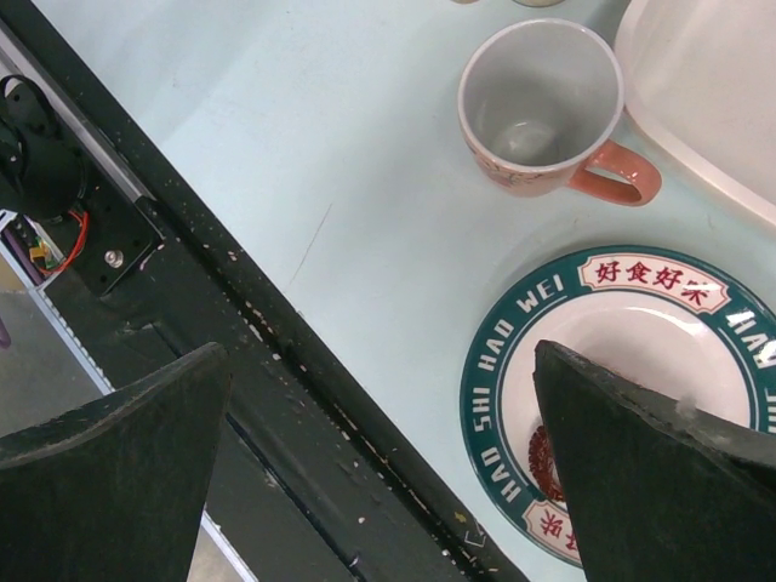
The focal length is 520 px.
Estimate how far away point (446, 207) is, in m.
0.370
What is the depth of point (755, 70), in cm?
33.4
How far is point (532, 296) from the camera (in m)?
0.336
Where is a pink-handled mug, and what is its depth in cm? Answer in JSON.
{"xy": [540, 96], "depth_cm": 31.9}
